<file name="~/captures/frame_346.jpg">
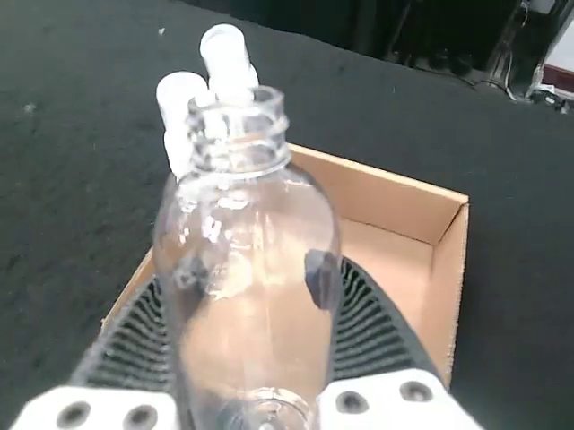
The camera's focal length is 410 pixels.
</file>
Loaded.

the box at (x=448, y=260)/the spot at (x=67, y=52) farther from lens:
The spot at (x=67, y=52)
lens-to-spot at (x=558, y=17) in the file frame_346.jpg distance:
66.8 in
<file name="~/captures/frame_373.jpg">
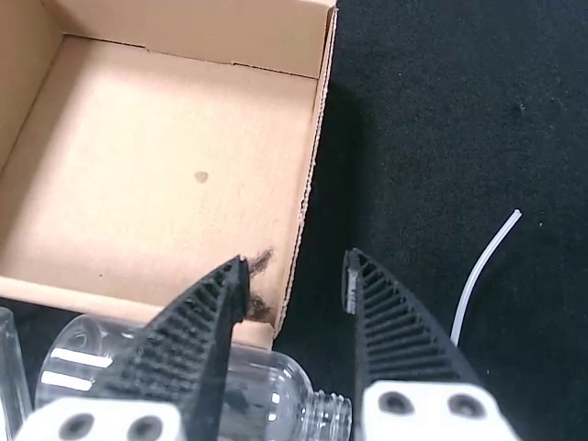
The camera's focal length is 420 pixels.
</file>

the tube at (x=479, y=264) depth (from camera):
7.7 in
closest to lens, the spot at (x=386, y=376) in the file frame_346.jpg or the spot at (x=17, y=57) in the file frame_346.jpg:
The spot at (x=386, y=376) in the file frame_346.jpg
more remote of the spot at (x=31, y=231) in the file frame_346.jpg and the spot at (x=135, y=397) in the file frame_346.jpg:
The spot at (x=31, y=231) in the file frame_346.jpg
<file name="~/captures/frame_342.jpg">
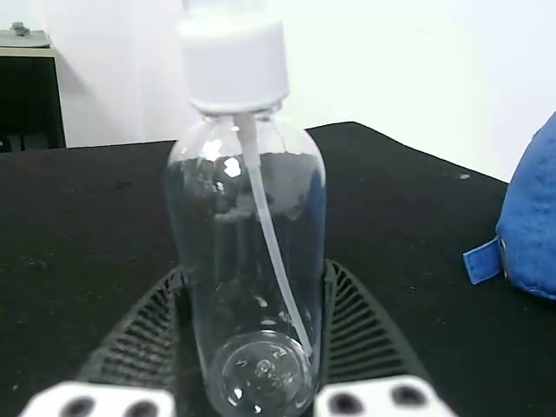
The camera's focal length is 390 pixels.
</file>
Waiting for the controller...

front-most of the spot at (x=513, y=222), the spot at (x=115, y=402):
The spot at (x=115, y=402)
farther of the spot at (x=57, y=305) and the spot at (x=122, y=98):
The spot at (x=122, y=98)
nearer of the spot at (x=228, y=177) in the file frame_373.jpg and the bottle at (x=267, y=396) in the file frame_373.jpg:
The bottle at (x=267, y=396) in the file frame_373.jpg
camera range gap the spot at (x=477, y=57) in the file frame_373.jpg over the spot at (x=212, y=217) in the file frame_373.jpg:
1.4 in
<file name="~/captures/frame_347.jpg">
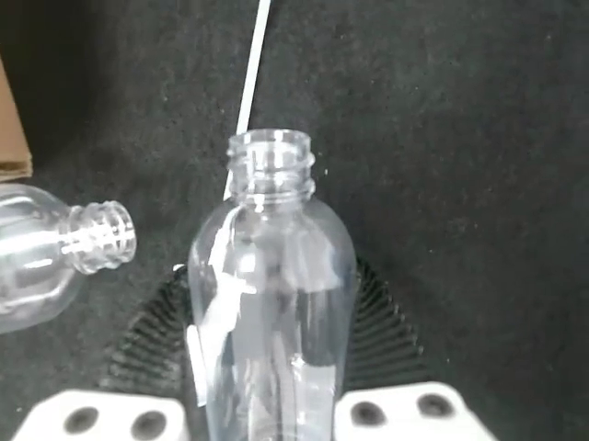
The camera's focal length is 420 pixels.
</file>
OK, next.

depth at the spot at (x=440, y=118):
5.4 in
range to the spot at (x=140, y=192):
5.5 in
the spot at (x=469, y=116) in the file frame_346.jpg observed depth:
14.5 in
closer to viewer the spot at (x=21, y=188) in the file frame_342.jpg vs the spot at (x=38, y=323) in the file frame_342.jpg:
The spot at (x=38, y=323) in the file frame_342.jpg
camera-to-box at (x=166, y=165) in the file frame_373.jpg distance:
8.3 in
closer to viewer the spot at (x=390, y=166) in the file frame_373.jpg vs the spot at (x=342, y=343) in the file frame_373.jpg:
The spot at (x=342, y=343) in the file frame_373.jpg
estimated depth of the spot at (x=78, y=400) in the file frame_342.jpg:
2.9 in
